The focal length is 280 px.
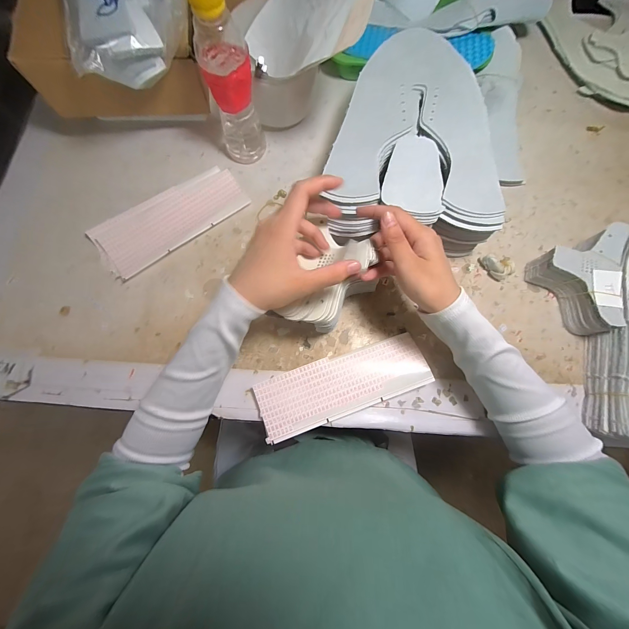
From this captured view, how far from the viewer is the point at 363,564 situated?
0.17 metres

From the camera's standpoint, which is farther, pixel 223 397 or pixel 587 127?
pixel 587 127

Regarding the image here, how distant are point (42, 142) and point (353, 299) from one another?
1.701 ft

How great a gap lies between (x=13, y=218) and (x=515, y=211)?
0.72m

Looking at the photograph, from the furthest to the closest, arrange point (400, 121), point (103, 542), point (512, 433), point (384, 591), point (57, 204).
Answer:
1. point (57, 204)
2. point (400, 121)
3. point (512, 433)
4. point (103, 542)
5. point (384, 591)

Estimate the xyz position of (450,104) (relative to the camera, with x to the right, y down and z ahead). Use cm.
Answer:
(17.0, -26.1, 34.4)

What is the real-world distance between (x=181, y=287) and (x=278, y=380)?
0.607 ft

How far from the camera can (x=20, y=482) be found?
126.9 cm

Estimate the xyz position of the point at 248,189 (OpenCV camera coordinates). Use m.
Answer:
(-0.097, -0.184, 0.407)

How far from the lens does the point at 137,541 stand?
0.20m

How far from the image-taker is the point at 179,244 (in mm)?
386

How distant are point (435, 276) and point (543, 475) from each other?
0.685 feet

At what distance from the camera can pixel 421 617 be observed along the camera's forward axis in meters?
0.15

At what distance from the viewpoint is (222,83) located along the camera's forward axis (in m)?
0.31

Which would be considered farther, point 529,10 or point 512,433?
point 529,10

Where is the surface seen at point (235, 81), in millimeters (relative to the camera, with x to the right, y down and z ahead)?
(-90, -263, 314)

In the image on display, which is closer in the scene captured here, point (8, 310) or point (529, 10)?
point (8, 310)

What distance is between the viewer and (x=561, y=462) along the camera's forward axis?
0.855ft

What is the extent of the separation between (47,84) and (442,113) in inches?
19.20

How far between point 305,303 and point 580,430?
0.970 ft

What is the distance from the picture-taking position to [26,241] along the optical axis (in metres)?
0.40

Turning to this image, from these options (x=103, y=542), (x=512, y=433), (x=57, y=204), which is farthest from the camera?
(x=57, y=204)

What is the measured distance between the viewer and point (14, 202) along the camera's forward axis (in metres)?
0.40
